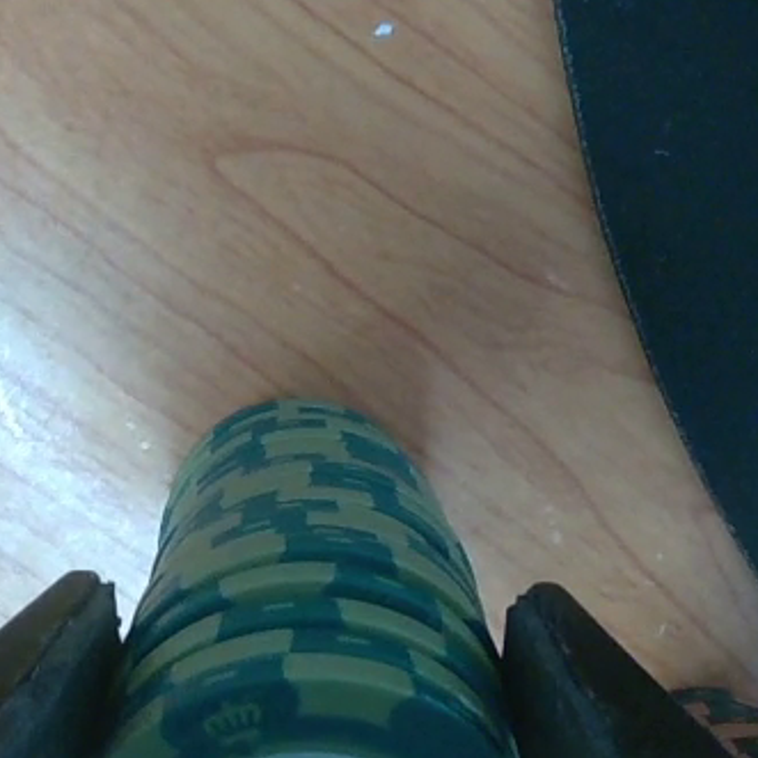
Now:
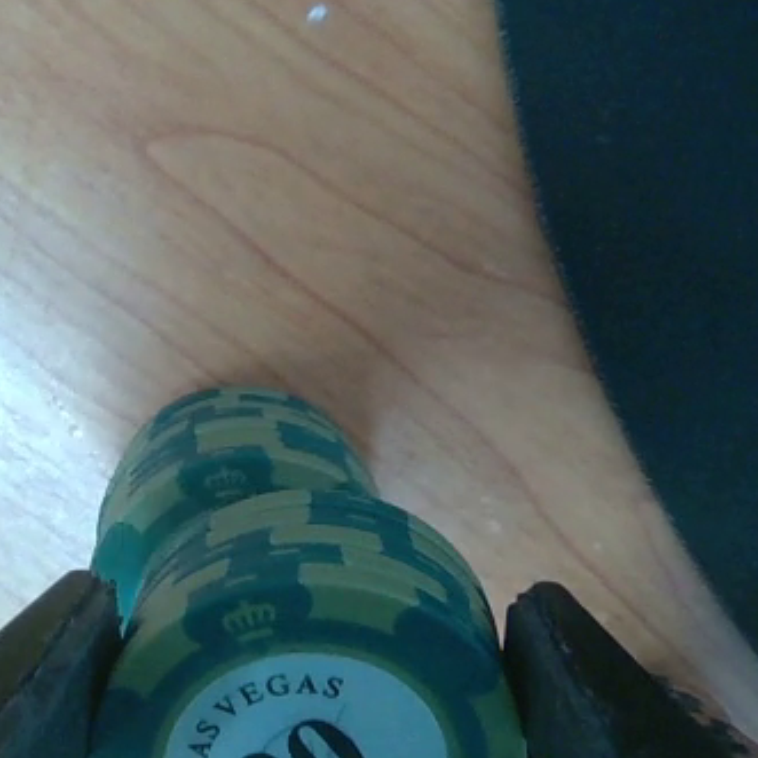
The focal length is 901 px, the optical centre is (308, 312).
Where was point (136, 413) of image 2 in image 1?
[200, 424]
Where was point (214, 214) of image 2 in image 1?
[281, 227]
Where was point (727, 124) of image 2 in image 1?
out of view
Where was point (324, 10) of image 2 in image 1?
[390, 27]
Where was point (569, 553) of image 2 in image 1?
[630, 563]
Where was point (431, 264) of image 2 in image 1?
[495, 276]
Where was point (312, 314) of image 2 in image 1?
[377, 326]
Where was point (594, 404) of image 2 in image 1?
[655, 414]
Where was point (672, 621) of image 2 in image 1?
[733, 633]
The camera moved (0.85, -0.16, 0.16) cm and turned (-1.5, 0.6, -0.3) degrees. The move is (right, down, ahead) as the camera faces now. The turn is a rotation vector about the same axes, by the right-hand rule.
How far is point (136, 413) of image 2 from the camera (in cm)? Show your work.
Match in image 1: (200, 424)
Lens distortion: small
Corrected for the turn = (200, 424) rotated by (1.5, -0.6, 0.3) degrees = (190, 400)
Disparity in x = 190 - 136 = 54 px
Pixels from centre = 190 - 308 = -118 px
Depth = (focal length * move right - pixels from centre * move ahead) / disparity = (901 * 0.85 - (-118) * 0.16) / 54 = (765.85 - (-18.88)) / 54 = 784.73 / 54 = 14.5 cm
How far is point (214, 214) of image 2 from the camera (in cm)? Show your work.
Match in image 1: (281, 227)
Lens distortion: small
Corrected for the turn = (281, 227) rotated by (1.5, -0.6, 0.3) degrees = (272, 203)
Disparity in x = 272 - 214 = 58 px
Pixels from centre = 272 - 308 = -36 px
Depth = (focal length * move right - pixels from centre * move ahead) / disparity = (901 * 0.85 - (-36) * 0.16) / 58 = (765.85 - (-5.76)) / 58 = 771.61 / 58 = 13.3 cm
